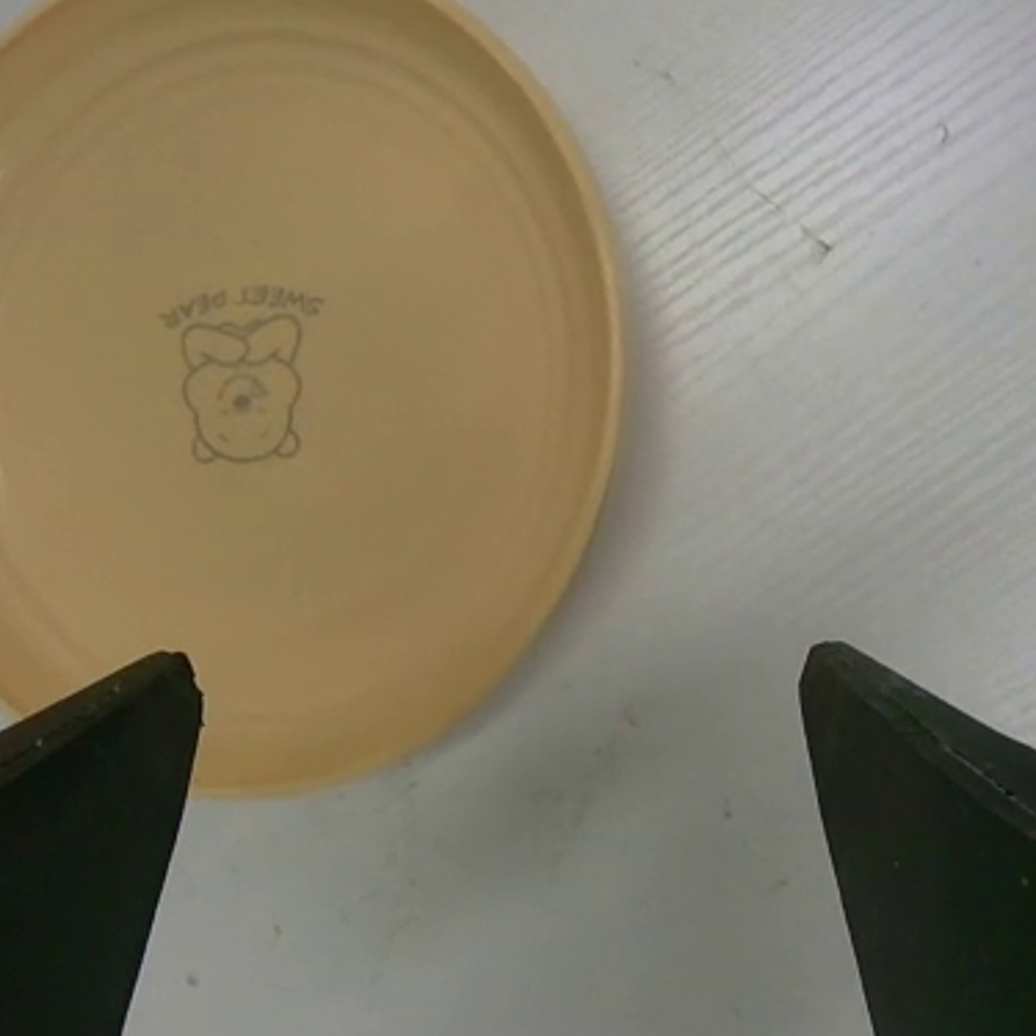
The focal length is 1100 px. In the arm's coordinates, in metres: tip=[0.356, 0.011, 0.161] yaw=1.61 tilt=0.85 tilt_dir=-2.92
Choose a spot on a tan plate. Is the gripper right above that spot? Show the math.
Tan plate: at (244, 330)
Spot straight below the gripper: (622, 584)
Gap right in the image ≈ -0.091 m
Gap up in the image ≈ 0.065 m
Image right, in the arm's axes = (cos(yaw), sin(yaw)) = (cos(1.61), sin(1.61)) = (-0.039, 0.999)
Image up, in the arm's axes = (-sin(yaw), cos(yaw)) = (-0.999, -0.039)
Move = gap right × image right + gap up × image up = -0.091 × (-0.039, 0.999) + 0.065 × (-0.999, -0.039) = (-0.061, -0.093) m
Target = tip + move = (0.356, 0.011) + (-0.061, -0.093) = (0.295, -0.082) m
Length of the move = √((-0.061)² + (-0.093)²) = 0.111 m
Lined up (within 0.02 m)? 0.111 ≥ 0.02, so no
